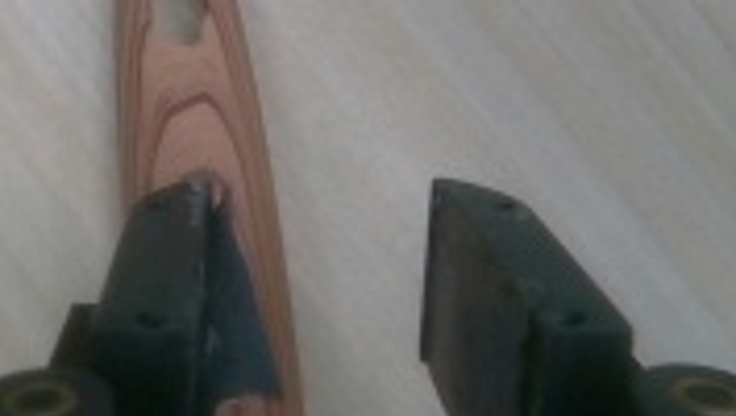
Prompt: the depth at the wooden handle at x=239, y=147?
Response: About 0.14 metres.

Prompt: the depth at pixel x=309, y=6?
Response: About 0.16 metres.

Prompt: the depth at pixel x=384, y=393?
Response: About 0.15 metres.

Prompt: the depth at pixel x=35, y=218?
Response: About 0.14 metres.

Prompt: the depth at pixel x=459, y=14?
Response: About 0.16 metres.

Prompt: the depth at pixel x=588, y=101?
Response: About 0.16 metres.

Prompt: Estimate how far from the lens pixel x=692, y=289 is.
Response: About 0.16 metres.

